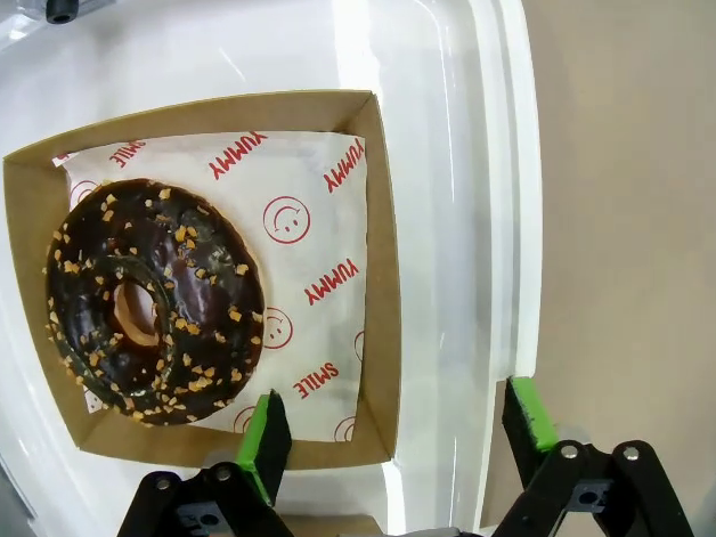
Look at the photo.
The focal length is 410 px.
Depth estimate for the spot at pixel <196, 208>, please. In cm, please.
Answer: Its depth is about 12.7 centimetres.
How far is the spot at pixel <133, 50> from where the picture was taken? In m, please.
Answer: Around 0.123 metres.
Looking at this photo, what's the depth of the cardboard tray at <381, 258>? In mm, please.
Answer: Close to 141 millimetres.
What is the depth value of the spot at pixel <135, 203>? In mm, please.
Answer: It's about 123 millimetres away.
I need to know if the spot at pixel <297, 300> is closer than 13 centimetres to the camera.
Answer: no
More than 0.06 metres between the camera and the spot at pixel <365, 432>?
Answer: yes
